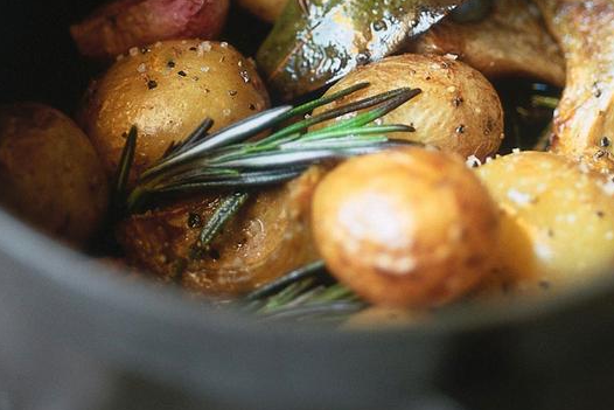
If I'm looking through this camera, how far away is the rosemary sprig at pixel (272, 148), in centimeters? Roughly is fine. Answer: 28 centimeters.
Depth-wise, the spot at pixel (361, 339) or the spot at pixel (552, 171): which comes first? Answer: The spot at pixel (361, 339).
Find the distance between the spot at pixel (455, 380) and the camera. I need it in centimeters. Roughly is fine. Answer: 22 centimeters.
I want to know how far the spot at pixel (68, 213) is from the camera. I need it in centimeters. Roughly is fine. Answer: 28 centimeters.
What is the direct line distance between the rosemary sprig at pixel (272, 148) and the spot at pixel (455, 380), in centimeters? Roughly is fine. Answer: 8 centimeters.
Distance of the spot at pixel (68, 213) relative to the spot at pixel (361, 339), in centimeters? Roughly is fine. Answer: 8 centimeters.
